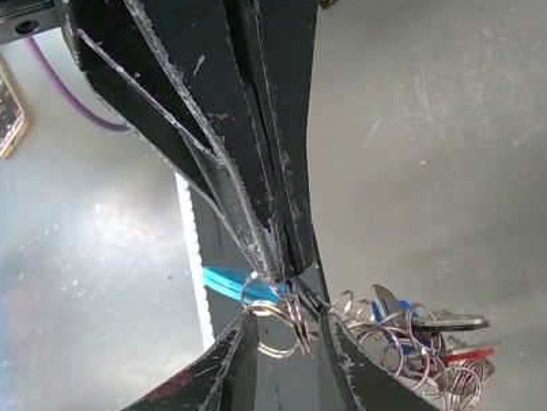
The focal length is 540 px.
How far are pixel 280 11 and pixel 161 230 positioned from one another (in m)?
0.444

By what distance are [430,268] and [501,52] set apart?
16.4 centimetres

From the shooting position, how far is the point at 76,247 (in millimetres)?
595

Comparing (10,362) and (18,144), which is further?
(18,144)

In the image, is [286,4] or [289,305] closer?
[286,4]

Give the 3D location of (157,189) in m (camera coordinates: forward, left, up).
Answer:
(0.543, 0.116, 0.015)

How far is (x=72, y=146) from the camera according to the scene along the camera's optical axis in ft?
2.054

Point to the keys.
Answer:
(430, 335)

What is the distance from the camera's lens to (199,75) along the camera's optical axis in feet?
0.344

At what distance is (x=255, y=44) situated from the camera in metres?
0.109

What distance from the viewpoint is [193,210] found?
51.1 centimetres

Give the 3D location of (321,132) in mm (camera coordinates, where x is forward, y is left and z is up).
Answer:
(456, -41, 61)

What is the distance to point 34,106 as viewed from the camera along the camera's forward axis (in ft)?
2.224

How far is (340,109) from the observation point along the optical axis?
0.450m

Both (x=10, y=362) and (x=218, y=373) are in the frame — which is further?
(x=10, y=362)

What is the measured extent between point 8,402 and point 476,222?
0.565m

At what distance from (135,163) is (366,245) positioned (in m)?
0.273

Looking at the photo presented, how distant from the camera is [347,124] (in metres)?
0.445
